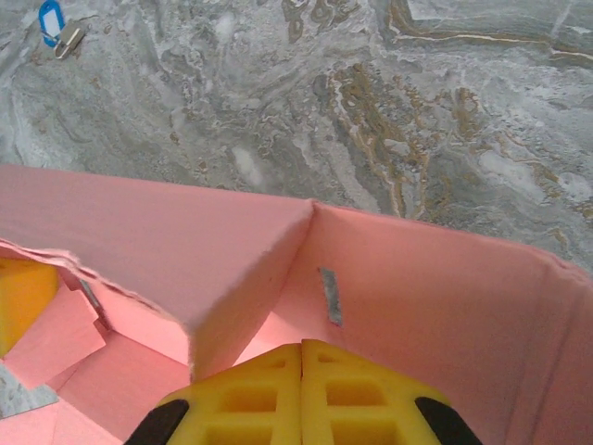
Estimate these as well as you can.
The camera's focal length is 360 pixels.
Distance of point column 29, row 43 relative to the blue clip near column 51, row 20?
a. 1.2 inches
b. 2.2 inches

a

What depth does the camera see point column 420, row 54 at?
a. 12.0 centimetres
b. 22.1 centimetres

b

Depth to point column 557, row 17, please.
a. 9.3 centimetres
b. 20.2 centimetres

b

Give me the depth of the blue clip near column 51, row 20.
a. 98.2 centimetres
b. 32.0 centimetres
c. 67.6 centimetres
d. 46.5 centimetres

b

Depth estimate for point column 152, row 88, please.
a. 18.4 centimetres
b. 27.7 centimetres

b

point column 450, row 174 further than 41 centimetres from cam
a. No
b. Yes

a

